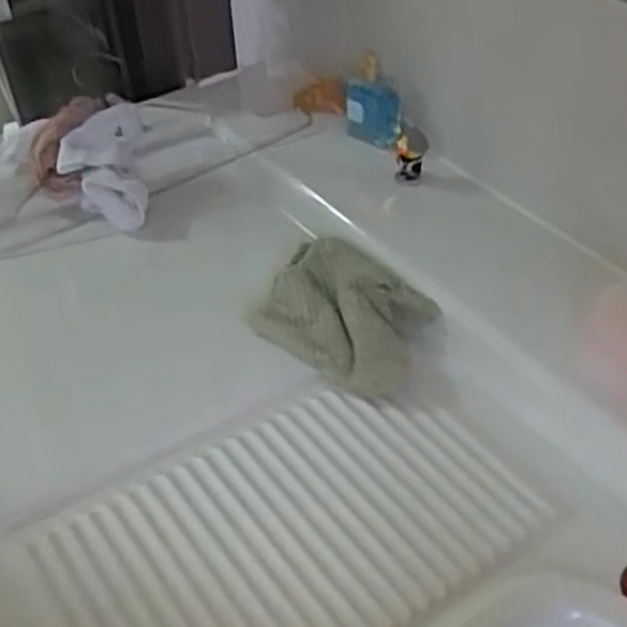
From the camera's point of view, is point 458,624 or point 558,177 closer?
point 458,624

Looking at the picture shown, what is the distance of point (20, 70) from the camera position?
40.24 inches

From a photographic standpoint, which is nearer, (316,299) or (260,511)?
(260,511)

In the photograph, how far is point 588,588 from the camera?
1.640 feet

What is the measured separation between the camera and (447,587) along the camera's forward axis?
1.700 ft

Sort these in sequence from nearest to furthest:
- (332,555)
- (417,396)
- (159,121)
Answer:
(332,555), (417,396), (159,121)

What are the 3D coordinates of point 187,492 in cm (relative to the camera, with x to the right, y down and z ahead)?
(-9.1, 13.0, 57.7)

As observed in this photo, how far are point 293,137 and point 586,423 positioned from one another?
1.502 ft

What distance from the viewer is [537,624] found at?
484mm

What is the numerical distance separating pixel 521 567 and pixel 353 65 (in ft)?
1.809

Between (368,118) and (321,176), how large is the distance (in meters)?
0.080

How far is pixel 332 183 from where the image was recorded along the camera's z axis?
87.4 cm

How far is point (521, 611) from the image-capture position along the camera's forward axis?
1.614ft

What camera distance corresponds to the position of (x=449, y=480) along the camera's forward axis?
1.953 feet

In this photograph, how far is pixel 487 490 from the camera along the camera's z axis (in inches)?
23.12

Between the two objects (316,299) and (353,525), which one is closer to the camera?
(353,525)

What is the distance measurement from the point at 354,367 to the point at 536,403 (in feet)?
0.486

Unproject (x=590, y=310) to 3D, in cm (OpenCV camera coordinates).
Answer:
(22.0, -0.2, 63.1)

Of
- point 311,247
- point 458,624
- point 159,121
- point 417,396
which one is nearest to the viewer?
point 458,624

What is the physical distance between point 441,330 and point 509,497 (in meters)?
0.176

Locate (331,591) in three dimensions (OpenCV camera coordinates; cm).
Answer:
(1.2, 18.4, 52.0)

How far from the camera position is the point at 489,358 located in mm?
656

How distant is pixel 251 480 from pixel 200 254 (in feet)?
1.009
